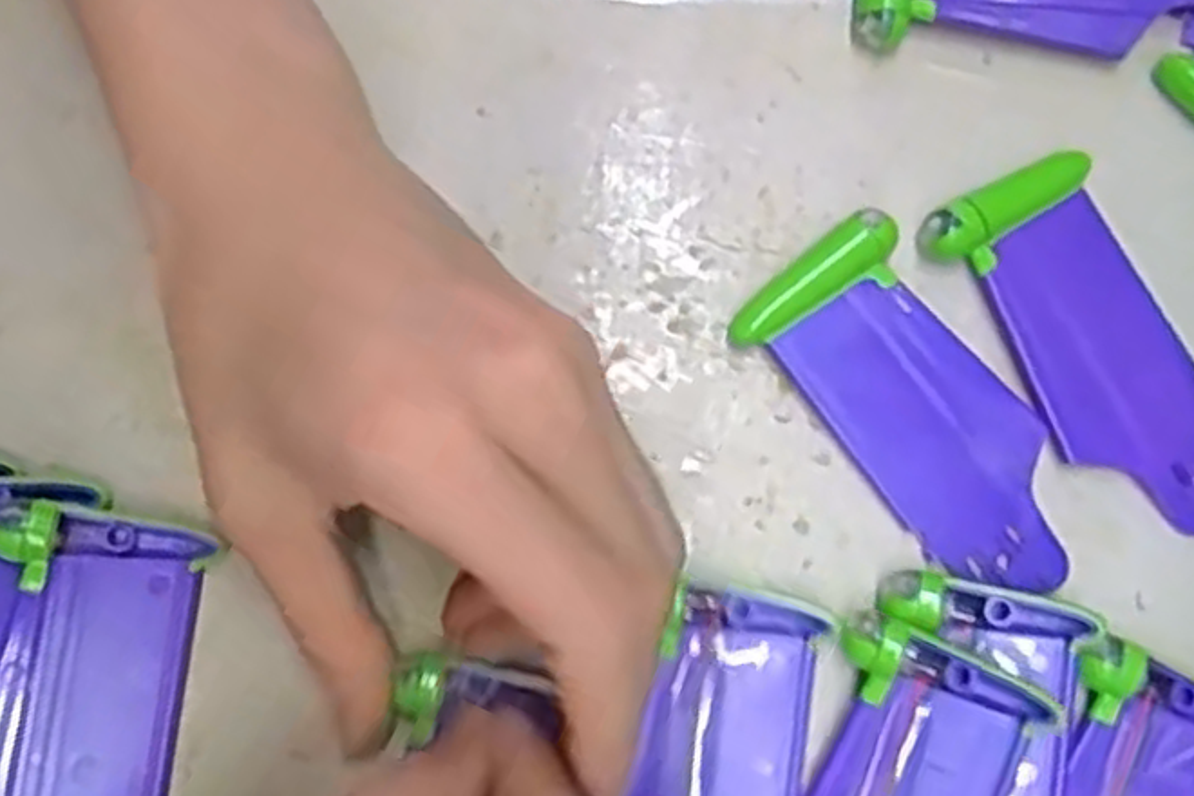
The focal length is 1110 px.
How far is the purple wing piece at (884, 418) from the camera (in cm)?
24.7
